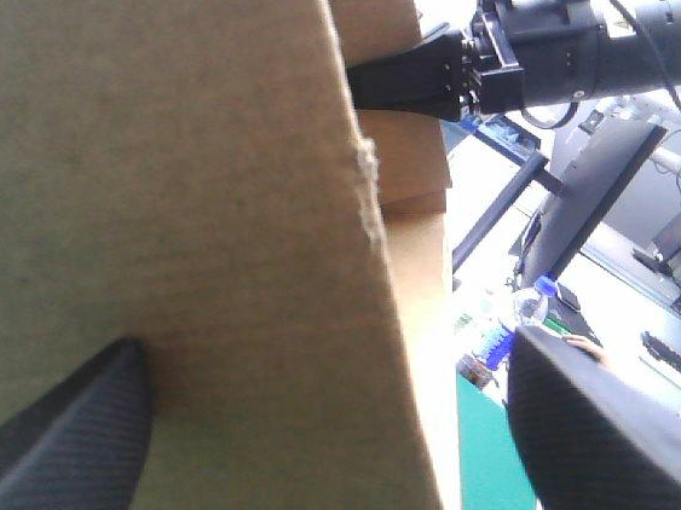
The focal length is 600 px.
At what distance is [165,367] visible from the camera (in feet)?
0.388

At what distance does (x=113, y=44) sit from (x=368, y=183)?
47mm

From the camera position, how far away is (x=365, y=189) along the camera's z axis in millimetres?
98

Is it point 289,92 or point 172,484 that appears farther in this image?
point 172,484

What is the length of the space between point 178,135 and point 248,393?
0.168ft

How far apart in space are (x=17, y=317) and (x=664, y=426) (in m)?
0.114

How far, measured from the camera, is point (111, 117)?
0.327 feet

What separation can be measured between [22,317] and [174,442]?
40 mm

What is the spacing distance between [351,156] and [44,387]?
8.3 cm

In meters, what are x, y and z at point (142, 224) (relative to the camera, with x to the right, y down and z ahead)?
(-0.036, -0.006, 0.107)

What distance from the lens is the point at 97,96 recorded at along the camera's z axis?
0.099 m

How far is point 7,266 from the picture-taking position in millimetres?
115

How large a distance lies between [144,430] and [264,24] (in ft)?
0.254

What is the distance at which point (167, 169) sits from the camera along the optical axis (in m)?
0.102

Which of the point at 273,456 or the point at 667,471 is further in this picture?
the point at 273,456

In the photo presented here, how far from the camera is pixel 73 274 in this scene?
4.48 inches

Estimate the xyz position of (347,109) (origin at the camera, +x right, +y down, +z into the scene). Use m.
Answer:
(0.001, -0.023, 0.093)

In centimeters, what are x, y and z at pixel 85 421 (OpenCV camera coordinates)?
(-3.9, 2.5, 9.1)

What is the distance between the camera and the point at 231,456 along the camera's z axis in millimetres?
124

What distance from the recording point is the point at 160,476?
130 mm
